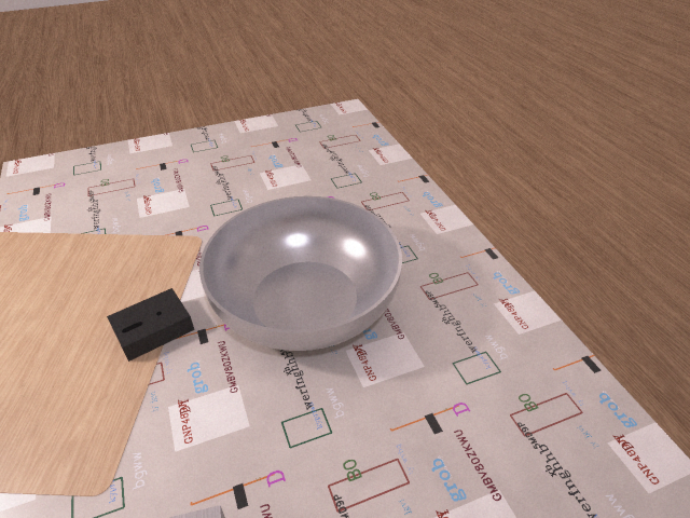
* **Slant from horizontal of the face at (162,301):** 0°
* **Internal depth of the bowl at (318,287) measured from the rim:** 0.057 m
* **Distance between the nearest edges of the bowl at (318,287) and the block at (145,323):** 0.025 m
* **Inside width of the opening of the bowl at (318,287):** 0.180 m
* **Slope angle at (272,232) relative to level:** 55°
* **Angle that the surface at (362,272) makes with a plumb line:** 56°
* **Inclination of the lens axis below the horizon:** 42°
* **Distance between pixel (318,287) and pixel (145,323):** 0.168 m
